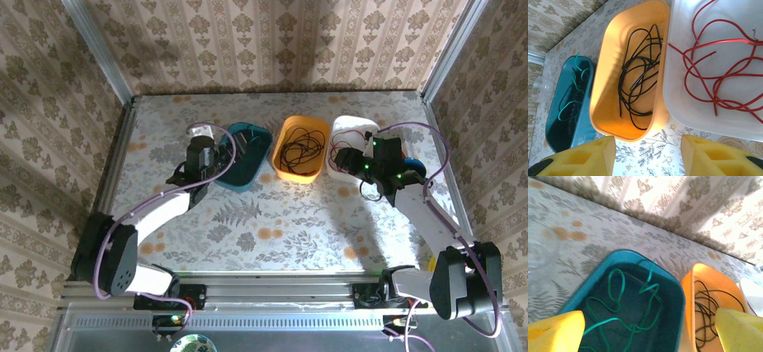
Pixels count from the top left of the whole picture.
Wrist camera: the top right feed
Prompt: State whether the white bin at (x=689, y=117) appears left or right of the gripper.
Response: Right.

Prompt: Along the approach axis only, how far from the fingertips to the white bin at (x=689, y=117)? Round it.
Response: About 9 cm.

